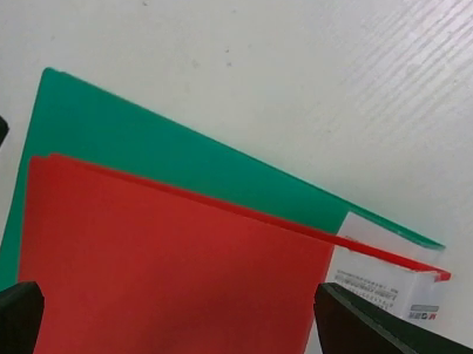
Input: In image coordinates, is the green folder seen at (86, 123) located right or left of the red folder seen at (180, 291)?
Options: left | right
Output: left
Input: Would the gripper's fingertips stop short of the green folder seen at (86, 123) on a forward move of 70 millimetres?
Options: Yes | No
Output: Yes
Input: As seen in the frame, should the green folder seen at (86, 123) be carried up or down to reach the red folder seen at (180, 291)?
Options: down | up
Output: down
